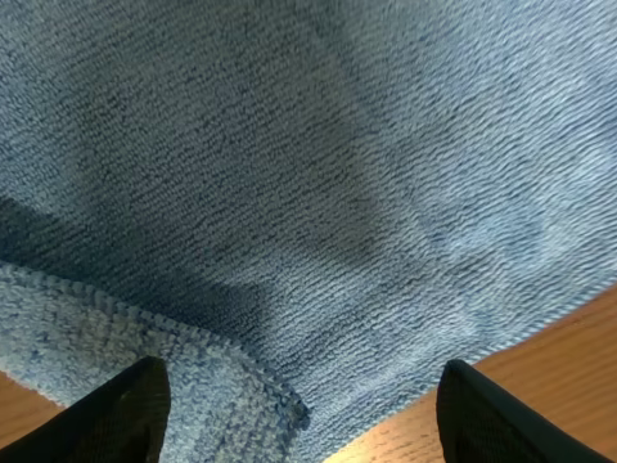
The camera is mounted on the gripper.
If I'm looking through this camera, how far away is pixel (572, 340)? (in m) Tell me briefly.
The camera is 0.145 meters from pixel (572, 340).
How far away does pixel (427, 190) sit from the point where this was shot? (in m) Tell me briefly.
0.124 meters from the camera.
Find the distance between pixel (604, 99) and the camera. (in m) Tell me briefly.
Approximately 0.129 meters.
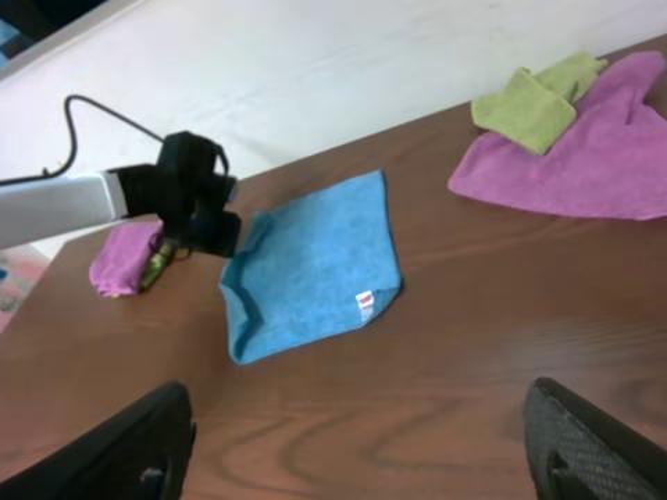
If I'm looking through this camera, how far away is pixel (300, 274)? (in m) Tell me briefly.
The camera is 0.664 meters from pixel (300, 274).
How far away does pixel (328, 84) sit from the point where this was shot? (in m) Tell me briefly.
0.793 meters from the camera.
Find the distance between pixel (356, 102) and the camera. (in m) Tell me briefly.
Approximately 0.808 meters.
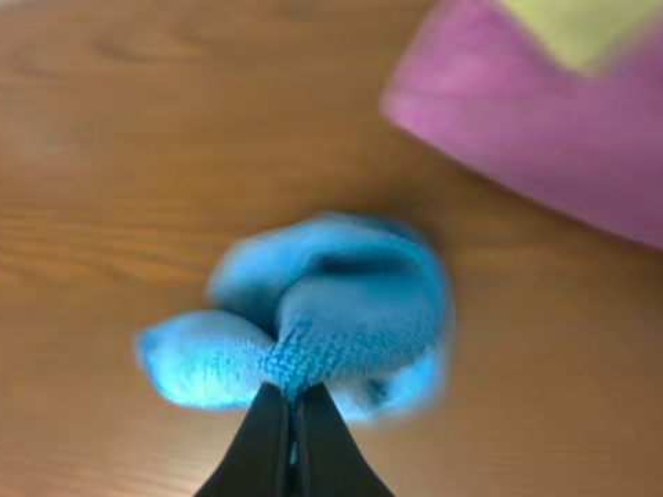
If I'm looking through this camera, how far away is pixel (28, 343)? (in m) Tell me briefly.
The camera is 0.361 meters from pixel (28, 343).
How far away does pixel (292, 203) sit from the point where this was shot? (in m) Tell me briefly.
0.350 meters from the camera.
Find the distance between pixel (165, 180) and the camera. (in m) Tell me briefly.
Approximately 0.376 meters.
